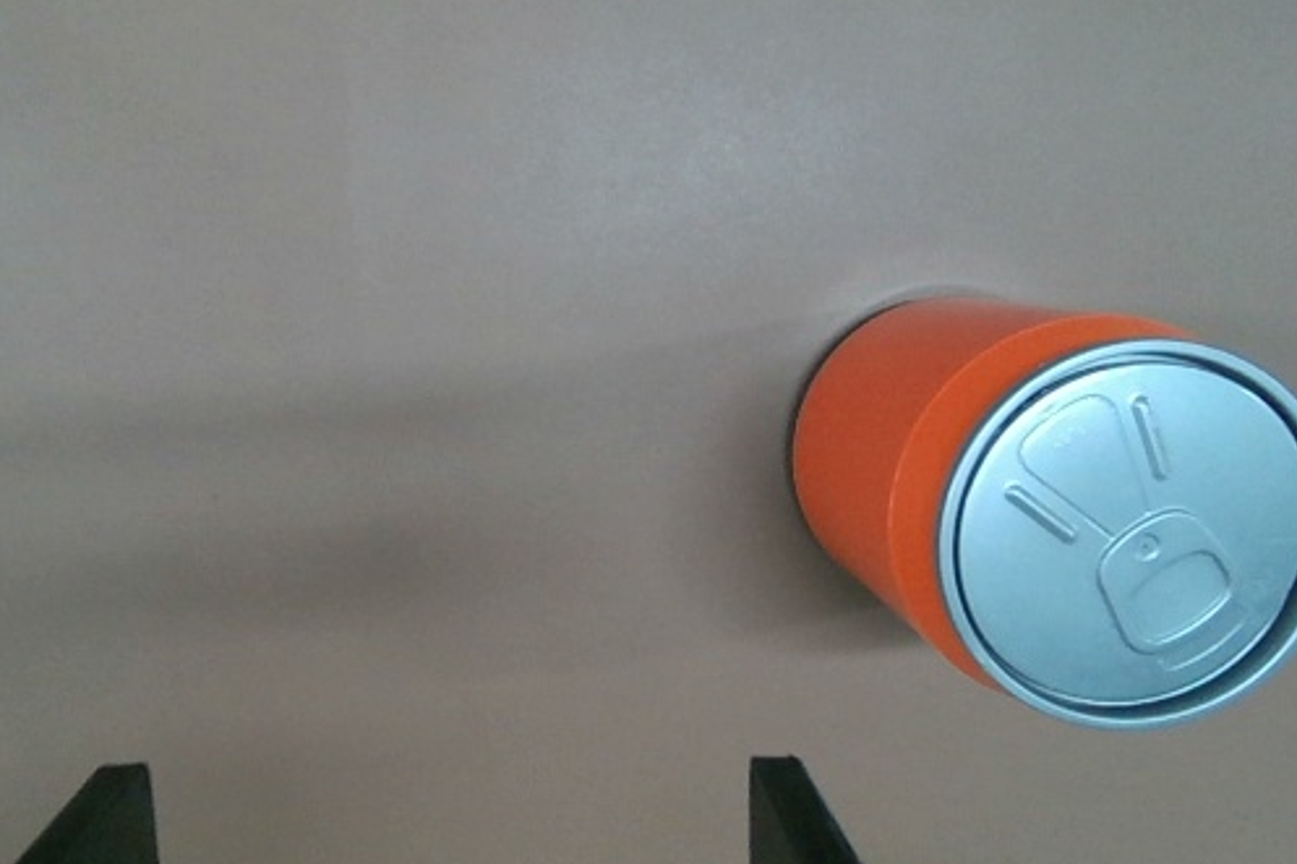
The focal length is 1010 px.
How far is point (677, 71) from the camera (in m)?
0.58
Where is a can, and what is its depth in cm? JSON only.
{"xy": [1092, 499], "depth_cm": 41.2}
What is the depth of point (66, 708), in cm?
64.7
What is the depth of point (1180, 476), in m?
0.41
